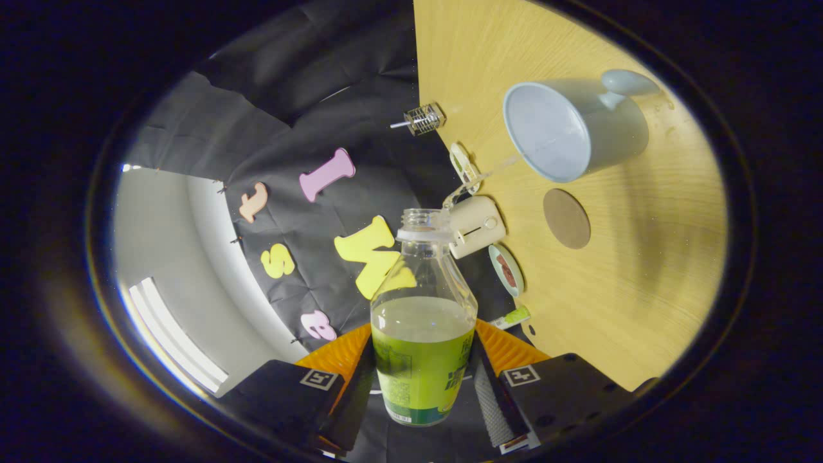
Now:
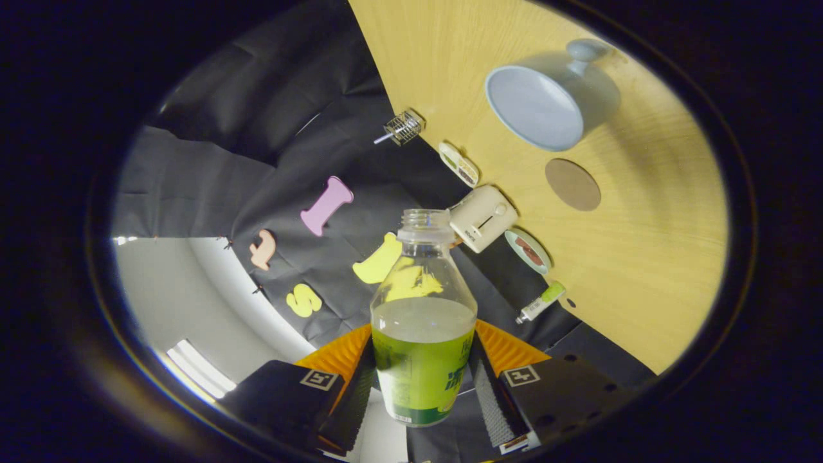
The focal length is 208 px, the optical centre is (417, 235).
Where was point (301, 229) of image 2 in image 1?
[296, 191]
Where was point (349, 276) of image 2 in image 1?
[328, 247]
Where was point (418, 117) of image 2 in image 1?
[440, 113]
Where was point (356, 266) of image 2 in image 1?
[338, 240]
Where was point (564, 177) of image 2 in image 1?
[560, 209]
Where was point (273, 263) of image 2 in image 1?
[259, 218]
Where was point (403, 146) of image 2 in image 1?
[417, 137]
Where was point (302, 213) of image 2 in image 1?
[301, 176]
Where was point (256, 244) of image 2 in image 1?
[248, 195]
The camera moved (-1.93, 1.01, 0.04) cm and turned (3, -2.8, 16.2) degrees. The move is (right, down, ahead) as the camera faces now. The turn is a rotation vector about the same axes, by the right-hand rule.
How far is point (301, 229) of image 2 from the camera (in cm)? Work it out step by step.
In image 1: (296, 191)
Lens distortion: too large to triangulate
Estimated depth ≈ 86.7 cm
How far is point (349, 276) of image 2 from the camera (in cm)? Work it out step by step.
In image 1: (328, 247)
Lens distortion: small
With the camera's turn undone = (328, 247) rotated by (-3, 2.8, -16.2) degrees = (347, 280)
Disparity in y = 280 - 276 = 4 px, too small to triangulate
Estimated depth ≈ 87.7 cm
